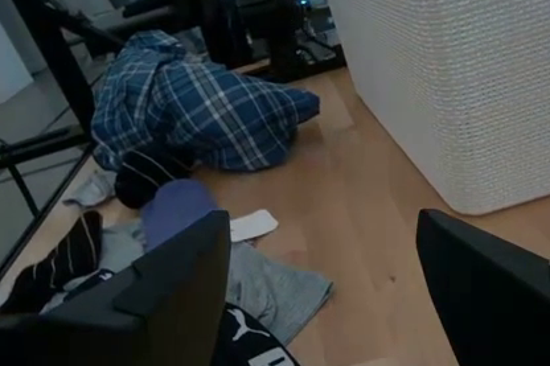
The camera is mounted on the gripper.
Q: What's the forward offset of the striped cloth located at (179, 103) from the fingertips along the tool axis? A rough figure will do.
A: 16 in
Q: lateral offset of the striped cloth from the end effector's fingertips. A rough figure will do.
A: 5 in left
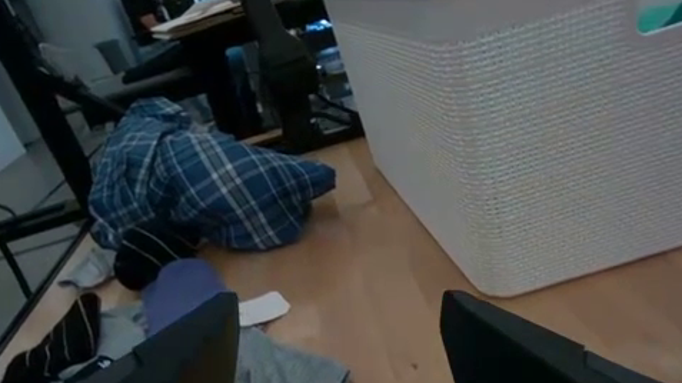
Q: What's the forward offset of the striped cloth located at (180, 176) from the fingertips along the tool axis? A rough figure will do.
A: 17 in
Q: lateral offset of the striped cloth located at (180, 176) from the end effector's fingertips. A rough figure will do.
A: 6 in left
